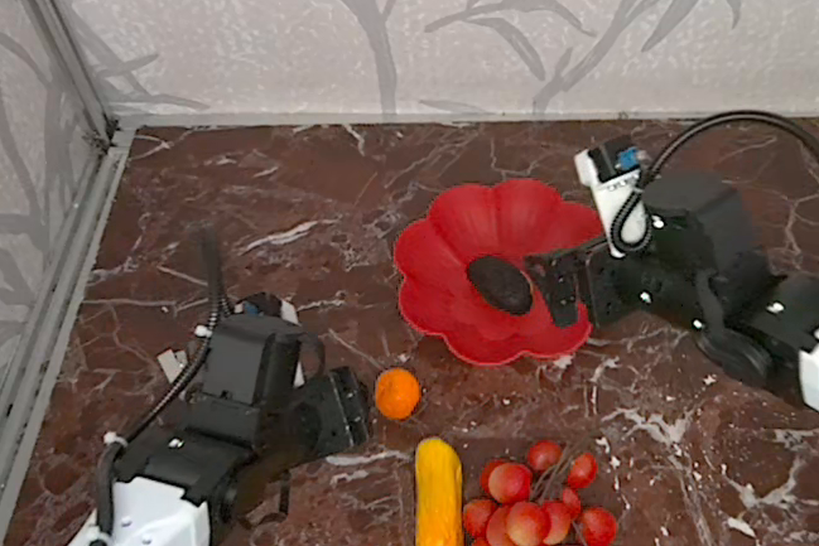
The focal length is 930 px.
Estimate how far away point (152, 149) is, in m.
1.216
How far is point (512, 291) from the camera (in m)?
1.016
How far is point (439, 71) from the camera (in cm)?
122.0
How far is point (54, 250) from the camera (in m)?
1.168
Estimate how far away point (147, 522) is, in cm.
54.9
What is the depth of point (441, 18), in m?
1.156
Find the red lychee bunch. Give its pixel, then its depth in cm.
(531, 521), 81.1 cm
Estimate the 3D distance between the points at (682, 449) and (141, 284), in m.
0.633
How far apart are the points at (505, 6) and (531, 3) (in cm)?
3.3
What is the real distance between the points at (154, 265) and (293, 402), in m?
0.428
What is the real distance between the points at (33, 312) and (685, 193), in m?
0.839
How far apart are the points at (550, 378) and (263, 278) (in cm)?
35.6
